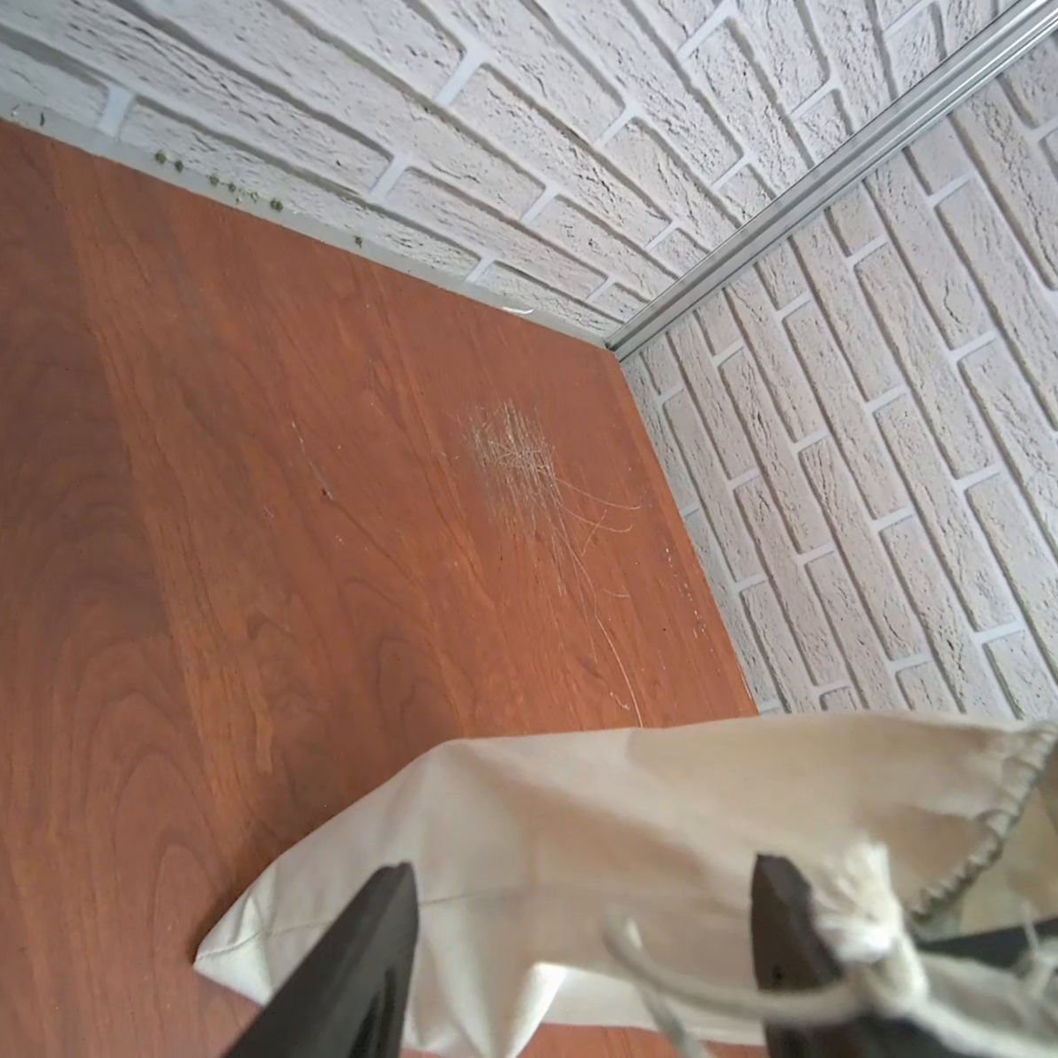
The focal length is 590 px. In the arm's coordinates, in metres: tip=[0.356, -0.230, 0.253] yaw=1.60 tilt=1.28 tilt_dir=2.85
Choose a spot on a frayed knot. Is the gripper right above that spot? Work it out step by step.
Frayed knot: at (867, 903)
Spot straight below the gripper: (129, 980)
Gap right in the image ≈ 0.010 m
Gap up in the image ≈ -0.006 m (measured in the arm's xy plane; from this camera angle, the point appears above the landing spot)
Image right, in the arm's axes = (cos(yaw), sin(yaw)) = (cos(1.60), sin(1.60)) = (-0.029, 1.000)
Image up, in the arm's axes = (-sin(yaw), cos(yaw)) = (-1.000, -0.029)
Move = gap right × image right + gap up × image up = 0.010 × (-0.029, 1.000) + (-0.006) × (-1.000, -0.029) = (0.006, 0.010) m
Target = tip + move = (0.356, -0.230) + (0.006, 0.010) = (0.362, -0.220) m
Length of the move = √(0.006² + 0.010²) = 0.012 m
Lined up (within 0.02 m)? 0.012 < 0.02, so yes
